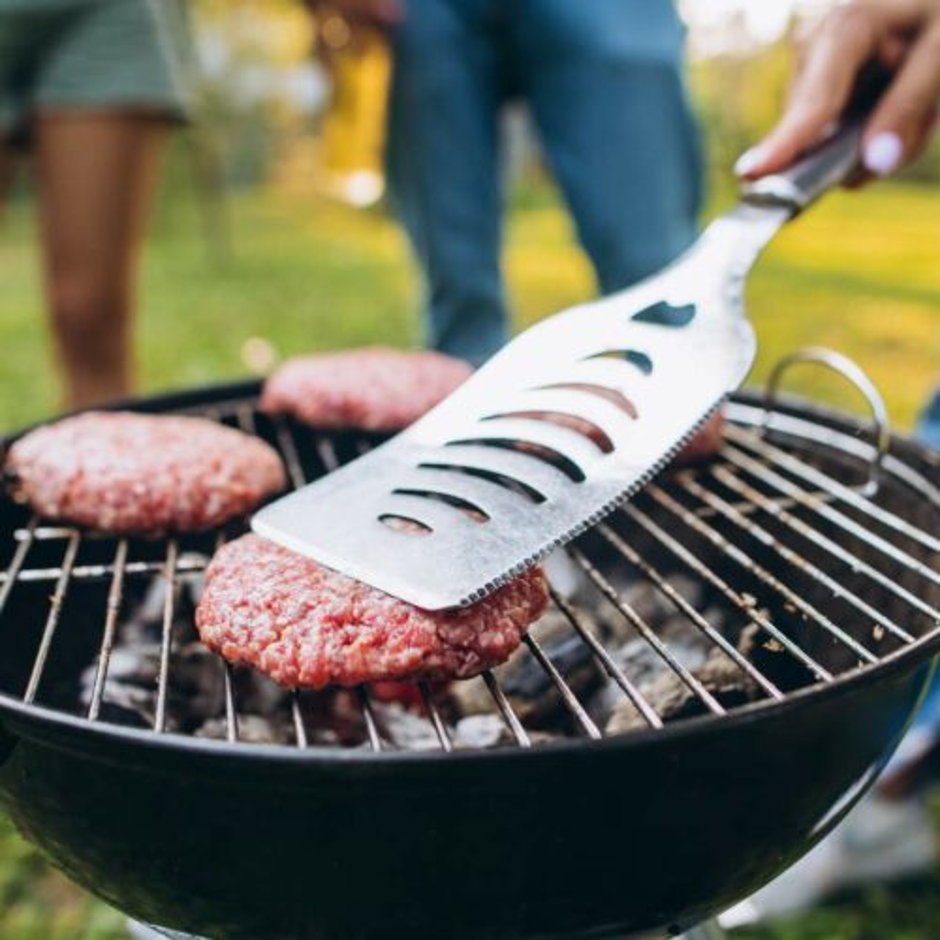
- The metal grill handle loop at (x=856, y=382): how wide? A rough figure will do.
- approximately 5 cm
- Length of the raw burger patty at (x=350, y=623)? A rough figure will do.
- approximately 10 cm
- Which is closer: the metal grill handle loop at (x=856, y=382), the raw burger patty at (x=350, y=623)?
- the raw burger patty
